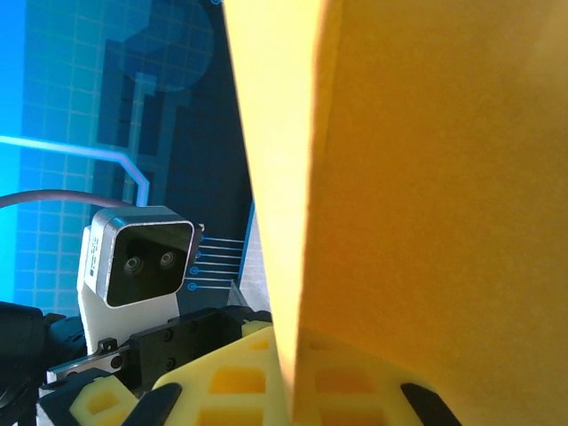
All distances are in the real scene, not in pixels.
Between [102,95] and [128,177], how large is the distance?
145mm

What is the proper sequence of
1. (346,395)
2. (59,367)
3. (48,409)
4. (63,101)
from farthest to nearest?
(63,101), (59,367), (48,409), (346,395)

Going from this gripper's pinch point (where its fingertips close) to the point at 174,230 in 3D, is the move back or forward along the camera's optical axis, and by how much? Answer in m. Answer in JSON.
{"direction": "forward", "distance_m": 0.081}

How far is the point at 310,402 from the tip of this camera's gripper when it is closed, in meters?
0.036

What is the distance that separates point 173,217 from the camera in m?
0.175

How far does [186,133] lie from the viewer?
0.652m

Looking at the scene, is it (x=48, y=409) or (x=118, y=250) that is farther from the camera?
(x=118, y=250)

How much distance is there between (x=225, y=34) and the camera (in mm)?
629

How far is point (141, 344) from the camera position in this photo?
170mm

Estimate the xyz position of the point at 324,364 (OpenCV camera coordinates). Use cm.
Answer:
(0.8, 3.0, 7.0)

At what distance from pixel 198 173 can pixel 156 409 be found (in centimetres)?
64.9

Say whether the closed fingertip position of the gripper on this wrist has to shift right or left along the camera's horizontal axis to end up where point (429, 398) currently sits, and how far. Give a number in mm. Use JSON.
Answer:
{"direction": "right", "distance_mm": 23}

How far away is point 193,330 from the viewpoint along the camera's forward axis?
193 mm

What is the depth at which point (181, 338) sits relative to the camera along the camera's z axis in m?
0.187

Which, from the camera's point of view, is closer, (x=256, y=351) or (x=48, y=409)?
(x=256, y=351)

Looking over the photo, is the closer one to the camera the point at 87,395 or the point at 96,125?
the point at 87,395

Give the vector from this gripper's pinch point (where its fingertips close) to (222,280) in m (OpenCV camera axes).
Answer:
(-0.138, 0.105, 0.662)

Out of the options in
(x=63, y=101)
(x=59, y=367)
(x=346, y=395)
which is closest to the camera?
(x=346, y=395)

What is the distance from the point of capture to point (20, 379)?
0.188 m

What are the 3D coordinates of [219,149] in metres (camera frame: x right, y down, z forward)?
(-0.128, -0.131, 0.677)

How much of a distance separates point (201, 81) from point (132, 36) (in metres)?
0.131

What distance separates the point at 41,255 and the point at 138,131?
0.278 meters

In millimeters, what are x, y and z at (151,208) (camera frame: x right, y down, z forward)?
(-69, -4, 178)

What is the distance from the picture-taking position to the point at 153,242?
0.167m

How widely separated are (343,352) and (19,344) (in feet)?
0.661

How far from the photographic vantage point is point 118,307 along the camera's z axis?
164mm

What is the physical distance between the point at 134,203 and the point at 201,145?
0.546 feet
